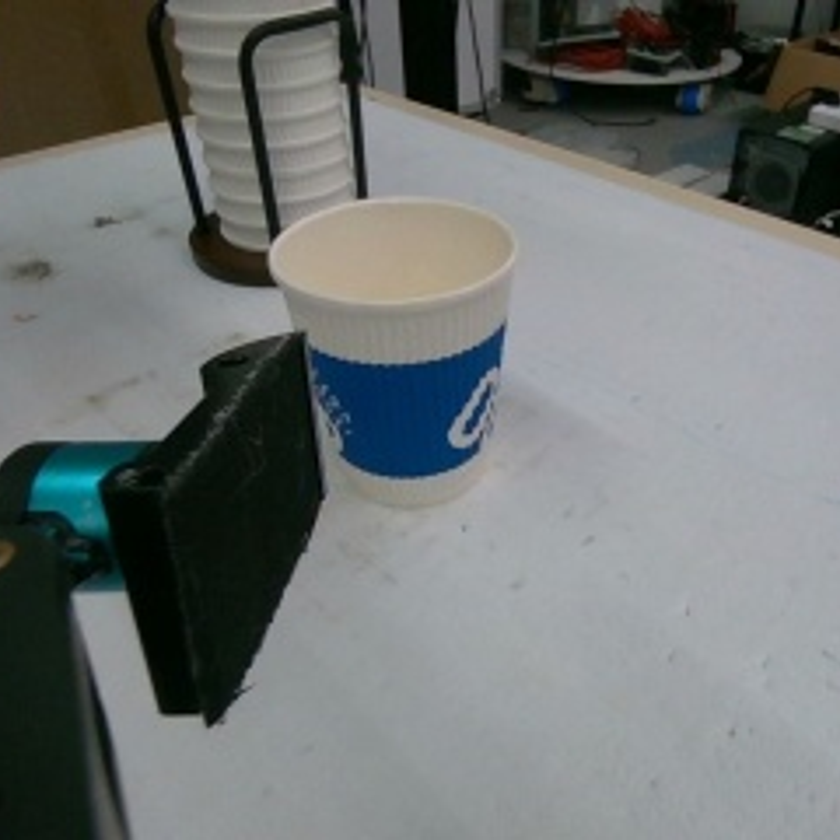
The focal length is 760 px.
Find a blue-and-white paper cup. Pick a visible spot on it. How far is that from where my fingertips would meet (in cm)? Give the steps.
Where the fingertips would meet: pixel (588, 463), depth ≈ 11.2 cm
Blue-and-white paper cup: pixel (390, 267), depth ≈ 28.1 cm
Forward = object depth - fingertip depth = 28.1 - 11.2 = 16.9 cm
Right of the fingertips ≈ -6.0 cm
Down from the fingertips ≈ -6.2 cm
Total distance = √(forward² + right² + down²) = √(16.9² + (-6.0)² + (-6.2)²) = 19.0 cm
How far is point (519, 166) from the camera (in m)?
0.559
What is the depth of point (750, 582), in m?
0.254
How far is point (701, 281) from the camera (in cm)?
42.3
